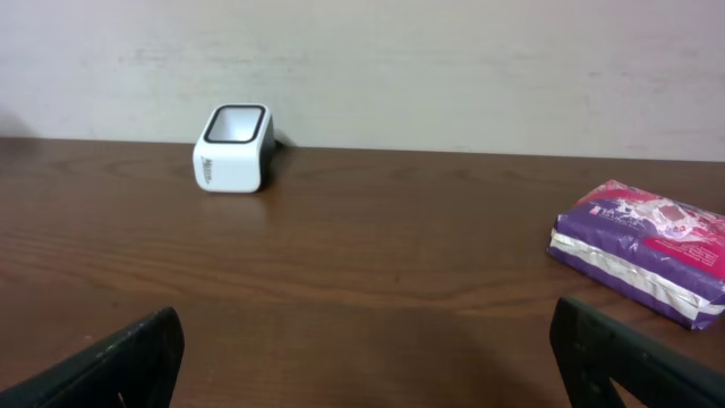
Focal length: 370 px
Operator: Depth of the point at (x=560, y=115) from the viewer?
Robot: 0.540 m
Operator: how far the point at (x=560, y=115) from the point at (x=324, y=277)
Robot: 0.430 m
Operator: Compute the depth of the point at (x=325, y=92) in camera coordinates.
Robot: 0.565 m
